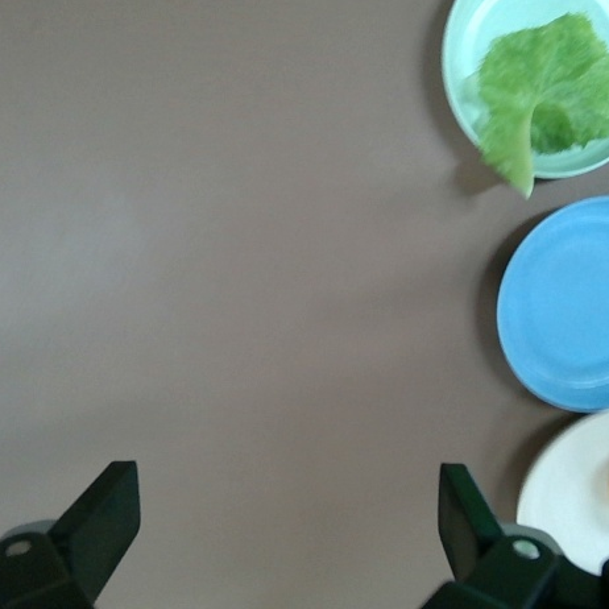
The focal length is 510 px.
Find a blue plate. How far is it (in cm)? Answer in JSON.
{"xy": [601, 295], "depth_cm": 47.3}
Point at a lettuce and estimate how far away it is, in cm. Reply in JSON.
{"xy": [549, 78], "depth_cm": 42.7}
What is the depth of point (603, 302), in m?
0.474
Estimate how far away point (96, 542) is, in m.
0.123
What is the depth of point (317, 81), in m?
0.437
